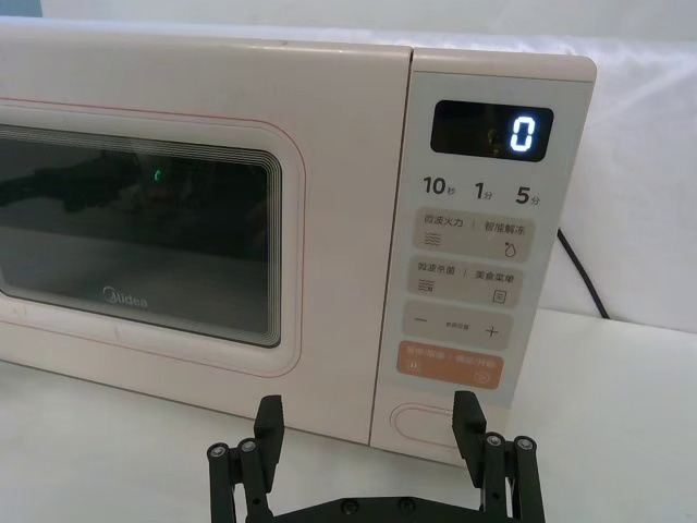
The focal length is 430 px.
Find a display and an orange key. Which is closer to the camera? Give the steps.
Display: at (492, 132), depth: about 19.9 cm
Orange key: at (453, 363), depth: about 24.7 cm
Compare the depths: 19.9 < 24.7
Closer: display
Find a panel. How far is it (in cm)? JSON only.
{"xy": [474, 251], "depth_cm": 22.1}
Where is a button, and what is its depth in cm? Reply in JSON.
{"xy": [427, 418], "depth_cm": 26.5}
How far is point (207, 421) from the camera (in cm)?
31.7
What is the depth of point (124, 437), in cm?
29.8
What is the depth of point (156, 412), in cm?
32.2
